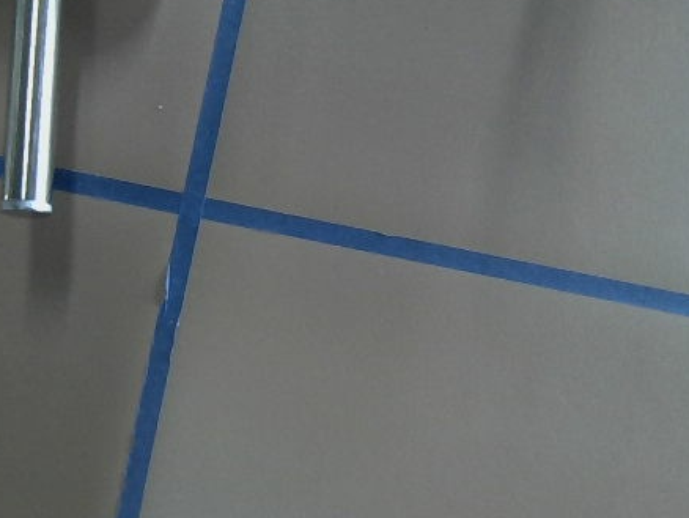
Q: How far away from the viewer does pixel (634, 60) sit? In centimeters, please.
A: 34.7 centimeters.
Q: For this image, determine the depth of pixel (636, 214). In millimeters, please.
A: 347 millimeters.
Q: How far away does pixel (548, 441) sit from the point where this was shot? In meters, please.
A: 0.342 meters.
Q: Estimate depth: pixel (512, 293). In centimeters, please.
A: 34.1 centimeters.
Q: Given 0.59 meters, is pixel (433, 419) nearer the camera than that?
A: Yes.
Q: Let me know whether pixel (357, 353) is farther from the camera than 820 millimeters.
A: No.
